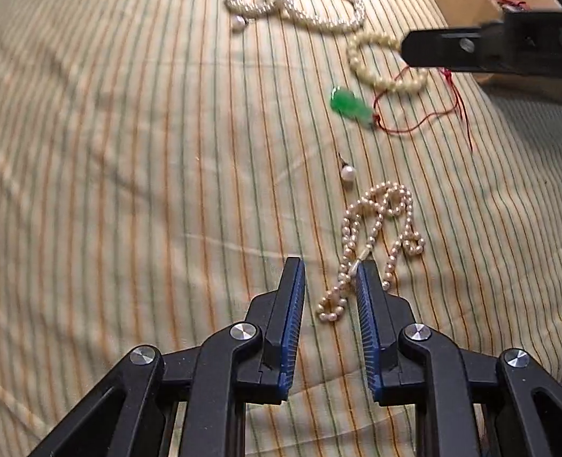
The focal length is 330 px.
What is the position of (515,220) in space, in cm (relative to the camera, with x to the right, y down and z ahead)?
(16.1, -0.1, 18.8)

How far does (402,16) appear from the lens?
8.78 inches

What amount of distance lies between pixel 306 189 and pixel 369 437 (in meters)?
0.137

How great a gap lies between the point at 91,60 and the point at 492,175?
0.287m

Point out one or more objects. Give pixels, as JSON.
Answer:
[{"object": "pinkish pearl necklace", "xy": [375, 233]}]

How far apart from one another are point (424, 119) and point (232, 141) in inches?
4.88

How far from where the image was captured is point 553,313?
0.173m

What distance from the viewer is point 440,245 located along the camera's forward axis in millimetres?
174

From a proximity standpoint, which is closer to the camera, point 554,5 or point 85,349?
point 85,349

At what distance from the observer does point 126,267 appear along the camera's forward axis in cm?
14.9

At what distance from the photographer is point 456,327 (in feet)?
0.533

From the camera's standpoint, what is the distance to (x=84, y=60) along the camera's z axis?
0.558 ft

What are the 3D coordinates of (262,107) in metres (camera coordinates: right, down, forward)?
(-0.012, -0.068, 0.180)

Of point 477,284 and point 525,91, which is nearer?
point 477,284

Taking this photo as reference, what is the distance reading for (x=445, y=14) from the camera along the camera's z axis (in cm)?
23.2

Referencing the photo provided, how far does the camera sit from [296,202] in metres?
0.170

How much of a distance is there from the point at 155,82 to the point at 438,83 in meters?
0.198
